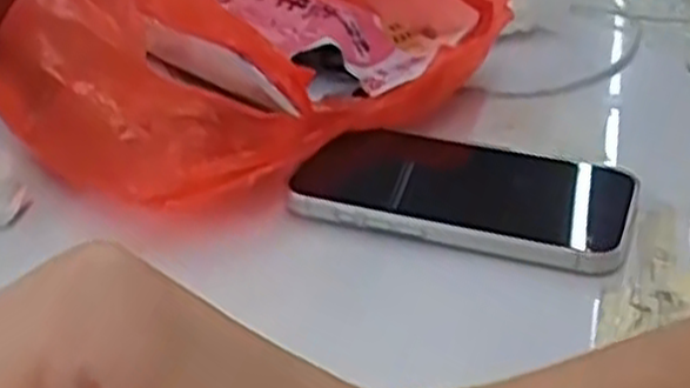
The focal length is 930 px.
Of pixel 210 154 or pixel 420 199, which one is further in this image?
pixel 420 199

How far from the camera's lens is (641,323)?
0.351m

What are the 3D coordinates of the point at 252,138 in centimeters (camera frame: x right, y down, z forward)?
(-4.0, -2.4, 41.0)

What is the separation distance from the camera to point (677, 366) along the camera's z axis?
220mm

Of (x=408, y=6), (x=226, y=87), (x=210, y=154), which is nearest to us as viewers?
(x=210, y=154)

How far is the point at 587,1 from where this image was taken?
0.592 meters

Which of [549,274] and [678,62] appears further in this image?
[678,62]

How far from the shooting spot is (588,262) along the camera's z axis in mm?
368

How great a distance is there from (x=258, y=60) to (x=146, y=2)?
5.7cm

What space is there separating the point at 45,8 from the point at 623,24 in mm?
333

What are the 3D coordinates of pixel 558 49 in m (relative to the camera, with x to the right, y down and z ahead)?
(0.130, -0.088, 0.560)

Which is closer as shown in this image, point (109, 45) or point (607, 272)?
point (607, 272)

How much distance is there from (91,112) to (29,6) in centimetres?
8.5

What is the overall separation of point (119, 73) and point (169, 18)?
1.53 inches

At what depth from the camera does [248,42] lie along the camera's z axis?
1.309ft

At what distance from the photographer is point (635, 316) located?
1.148ft

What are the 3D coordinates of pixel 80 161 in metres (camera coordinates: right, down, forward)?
(-0.117, -0.014, 0.419)

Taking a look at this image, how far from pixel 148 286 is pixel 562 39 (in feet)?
1.526

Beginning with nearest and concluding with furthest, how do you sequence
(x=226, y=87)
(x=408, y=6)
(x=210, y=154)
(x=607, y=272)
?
(x=607, y=272), (x=210, y=154), (x=226, y=87), (x=408, y=6)

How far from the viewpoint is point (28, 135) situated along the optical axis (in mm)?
447

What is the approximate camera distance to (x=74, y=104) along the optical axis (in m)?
0.419

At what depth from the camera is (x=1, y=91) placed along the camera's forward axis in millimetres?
480

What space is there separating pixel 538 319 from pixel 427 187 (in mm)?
113
